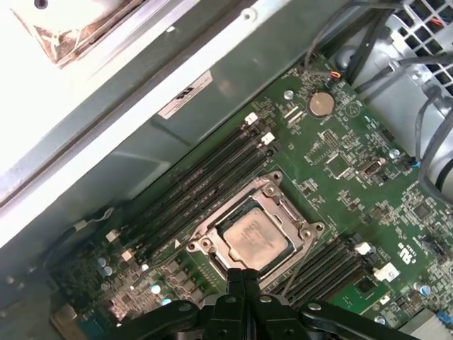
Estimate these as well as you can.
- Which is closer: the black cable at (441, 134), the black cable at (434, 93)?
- The black cable at (441, 134).
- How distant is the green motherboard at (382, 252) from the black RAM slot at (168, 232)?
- Approximately 18.1 centimetres.
